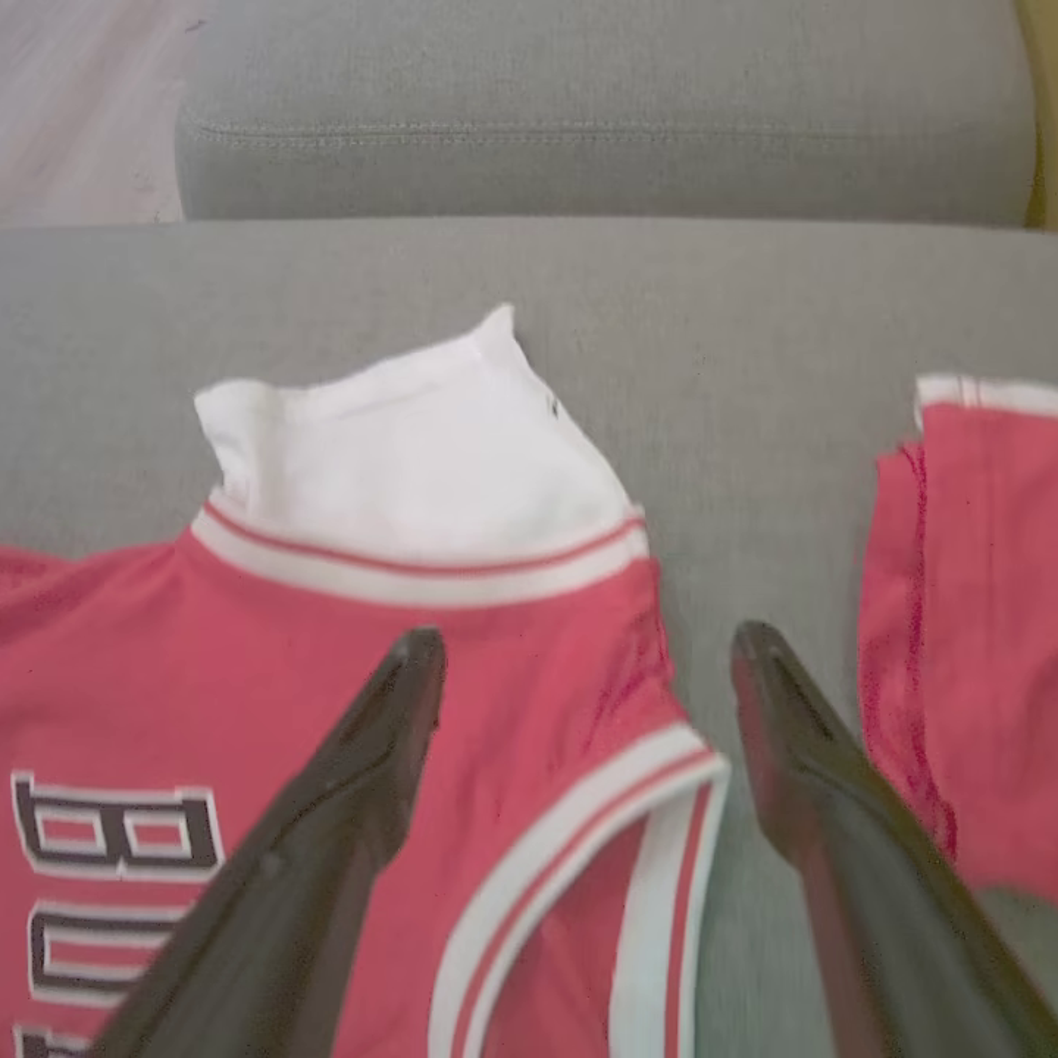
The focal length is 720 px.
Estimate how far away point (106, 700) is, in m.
0.23
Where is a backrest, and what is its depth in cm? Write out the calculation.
Position in the image: (603, 116)
Opposite edges: (181, 113), (1033, 113)
Size in the image = 1033 - 181 = 852 px
Real size ≈ 54.2 cm
Distance = focal length × real size / size in the image = 720 × 54.2 / 852 = 45.8 cm
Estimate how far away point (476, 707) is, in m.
0.22
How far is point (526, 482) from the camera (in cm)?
24.7
